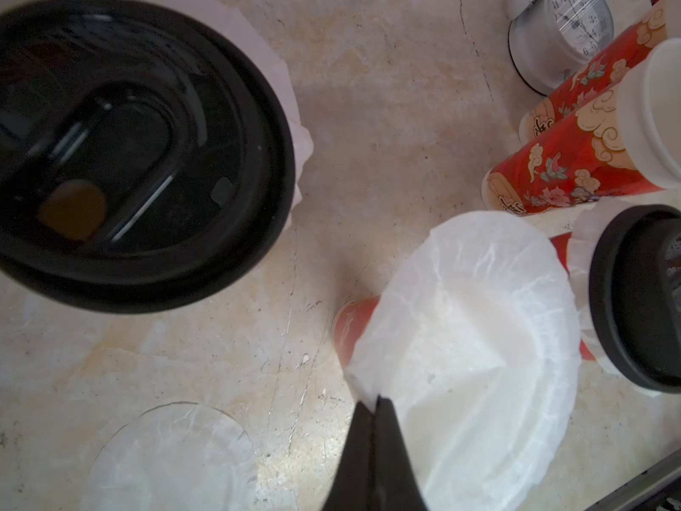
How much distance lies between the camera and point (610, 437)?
31.5 centimetres

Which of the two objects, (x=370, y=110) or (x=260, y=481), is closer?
(x=260, y=481)

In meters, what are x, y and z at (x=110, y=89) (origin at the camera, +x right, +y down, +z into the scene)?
(-0.060, -0.041, 0.083)

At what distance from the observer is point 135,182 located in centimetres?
8.5

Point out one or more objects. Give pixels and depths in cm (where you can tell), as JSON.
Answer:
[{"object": "paper sheet", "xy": [467, 345], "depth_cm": 11.1}, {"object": "red cup", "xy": [349, 328]}]

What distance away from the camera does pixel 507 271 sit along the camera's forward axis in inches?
4.10

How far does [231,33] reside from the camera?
0.360 ft

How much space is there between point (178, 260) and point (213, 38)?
0.065 metres

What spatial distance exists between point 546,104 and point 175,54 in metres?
0.354

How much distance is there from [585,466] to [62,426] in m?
0.505

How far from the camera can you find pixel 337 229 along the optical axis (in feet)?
0.927

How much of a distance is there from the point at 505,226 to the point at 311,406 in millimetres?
229

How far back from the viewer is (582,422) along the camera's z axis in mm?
310

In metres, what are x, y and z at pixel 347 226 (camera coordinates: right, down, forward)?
(0.008, -0.027, 0.284)

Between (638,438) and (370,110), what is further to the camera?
(638,438)

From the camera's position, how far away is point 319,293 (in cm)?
27.4

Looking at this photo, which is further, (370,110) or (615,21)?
(615,21)

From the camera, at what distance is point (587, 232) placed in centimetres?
13.9
